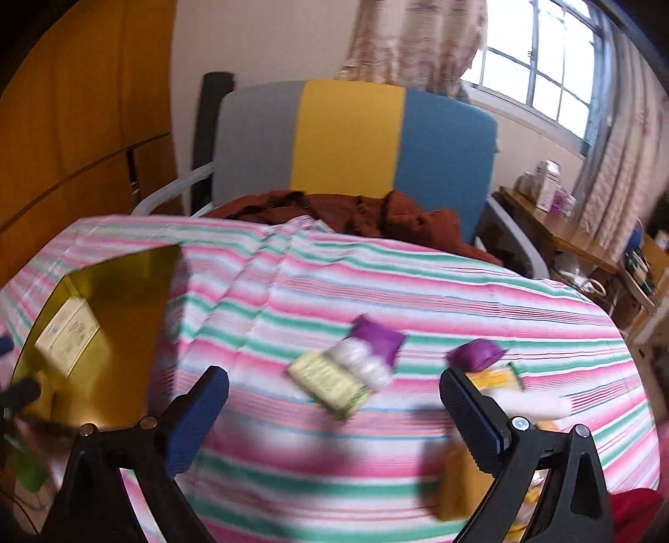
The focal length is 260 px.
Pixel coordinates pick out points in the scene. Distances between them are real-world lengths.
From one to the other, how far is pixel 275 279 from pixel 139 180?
1.238 m

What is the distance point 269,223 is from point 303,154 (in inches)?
15.32

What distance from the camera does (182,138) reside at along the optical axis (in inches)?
44.45

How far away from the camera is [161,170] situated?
1.111 meters

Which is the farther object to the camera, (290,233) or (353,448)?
(290,233)

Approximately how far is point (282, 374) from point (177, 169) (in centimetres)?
160.5

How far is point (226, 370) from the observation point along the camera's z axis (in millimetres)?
241

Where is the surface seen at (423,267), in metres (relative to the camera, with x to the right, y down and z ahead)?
(0.152, -0.042, 0.413)

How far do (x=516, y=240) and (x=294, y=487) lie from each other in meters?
0.788

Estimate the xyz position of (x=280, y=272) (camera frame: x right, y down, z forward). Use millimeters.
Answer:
(-75, -28, 358)

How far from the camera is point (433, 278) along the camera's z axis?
395 millimetres

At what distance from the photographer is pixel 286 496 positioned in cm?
15.8

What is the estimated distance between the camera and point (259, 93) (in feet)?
2.551

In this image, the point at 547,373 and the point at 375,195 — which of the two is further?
the point at 375,195

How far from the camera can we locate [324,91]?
742 mm

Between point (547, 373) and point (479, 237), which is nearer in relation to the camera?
point (547, 373)

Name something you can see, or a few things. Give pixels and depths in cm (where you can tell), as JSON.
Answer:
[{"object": "pale green packet", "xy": [326, 380], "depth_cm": 22.1}, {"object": "yellow-orange box", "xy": [460, 485], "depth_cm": 13.5}, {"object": "gold box", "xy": [105, 326]}]

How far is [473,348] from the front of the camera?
252 mm
